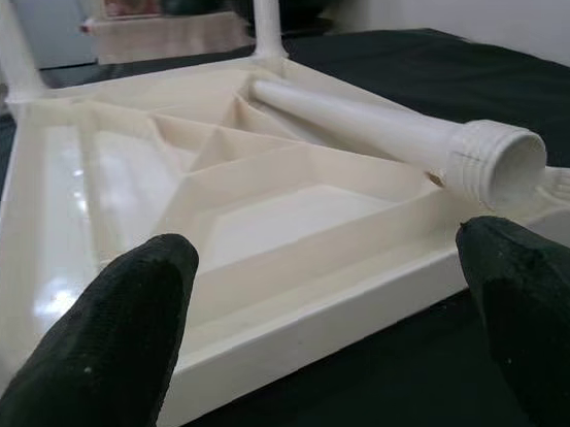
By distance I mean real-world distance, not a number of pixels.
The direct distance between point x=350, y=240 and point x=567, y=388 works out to 6.0 in.
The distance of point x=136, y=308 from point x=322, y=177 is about 9.1 in.
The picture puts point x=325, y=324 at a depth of 7.4 in.
